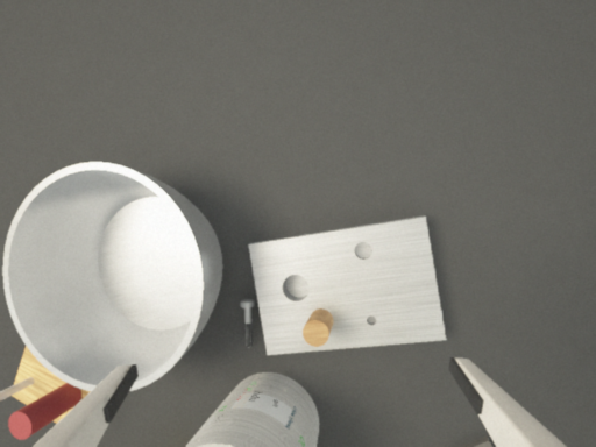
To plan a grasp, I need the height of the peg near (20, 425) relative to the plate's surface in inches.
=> 1.9 inches.
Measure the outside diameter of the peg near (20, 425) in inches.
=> 0.9 inches.
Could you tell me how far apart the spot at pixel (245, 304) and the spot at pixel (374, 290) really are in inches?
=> 4.1 inches.
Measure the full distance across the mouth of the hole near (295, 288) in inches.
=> 0.8 inches.
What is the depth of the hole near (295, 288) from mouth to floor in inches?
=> 0.5 inches.
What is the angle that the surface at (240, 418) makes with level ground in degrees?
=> 89°.
